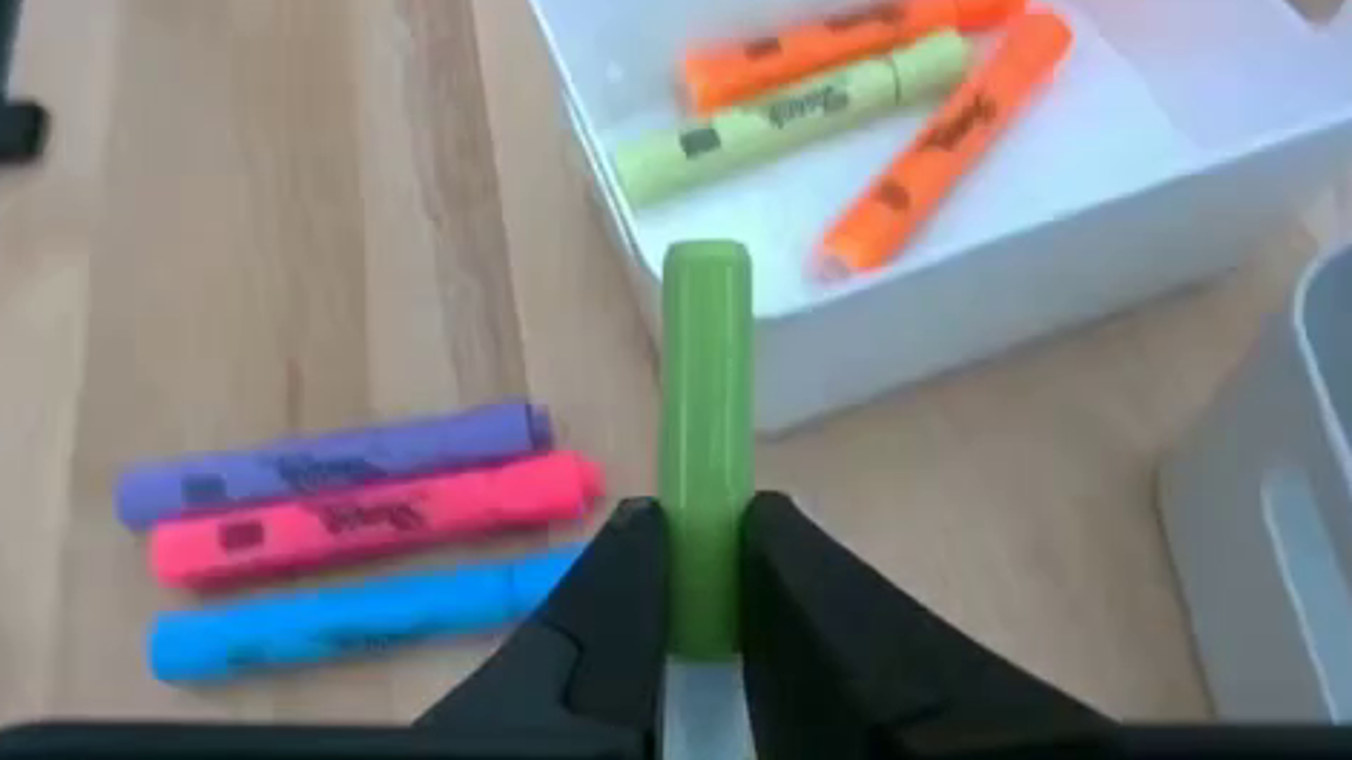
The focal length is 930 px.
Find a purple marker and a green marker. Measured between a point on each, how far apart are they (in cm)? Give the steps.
Purple marker: pixel (202, 483), depth: about 25.0 cm
Green marker: pixel (667, 159), depth: about 27.9 cm
Difference across the image: about 15.9 cm
Depth difference = 27.9 - 25.0 = 2.9 cm
Total distance = sqrt(difference across the image^2 + depth difference^2) = sqrt(15.9^2 + 2.9^2) = 16.2 cm
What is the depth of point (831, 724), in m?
0.068
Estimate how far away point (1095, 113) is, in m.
0.287
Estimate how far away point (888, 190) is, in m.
0.267
